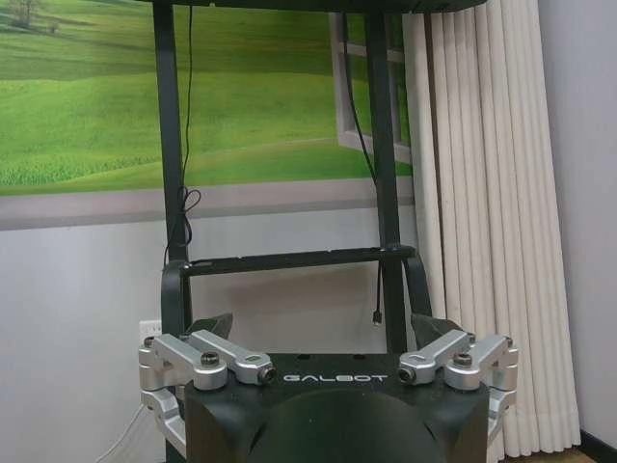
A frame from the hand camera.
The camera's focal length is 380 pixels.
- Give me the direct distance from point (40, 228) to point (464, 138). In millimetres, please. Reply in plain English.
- Point (40, 228) and point (464, 138) are 1084 millimeters apart.
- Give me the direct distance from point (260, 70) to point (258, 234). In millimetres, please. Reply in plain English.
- Point (260, 70) and point (258, 234) are 441 millimeters apart.
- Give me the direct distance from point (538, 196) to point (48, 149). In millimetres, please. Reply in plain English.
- Point (538, 196) and point (48, 149) are 1252 millimeters apart.
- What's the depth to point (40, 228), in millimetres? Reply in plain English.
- From where the picture was taken, point (40, 228) is about 929 millimeters away.
